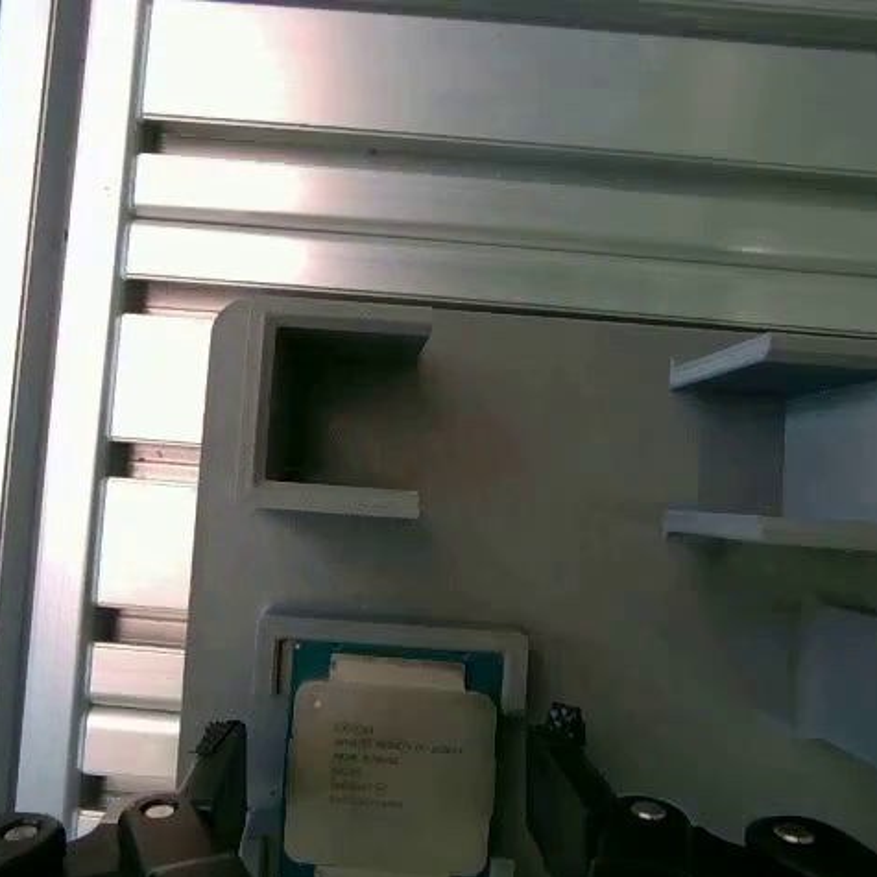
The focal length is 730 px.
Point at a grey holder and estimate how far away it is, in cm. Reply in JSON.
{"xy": [816, 425], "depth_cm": 15.7}
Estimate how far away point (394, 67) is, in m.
0.180
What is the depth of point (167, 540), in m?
0.176
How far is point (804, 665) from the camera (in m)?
0.166
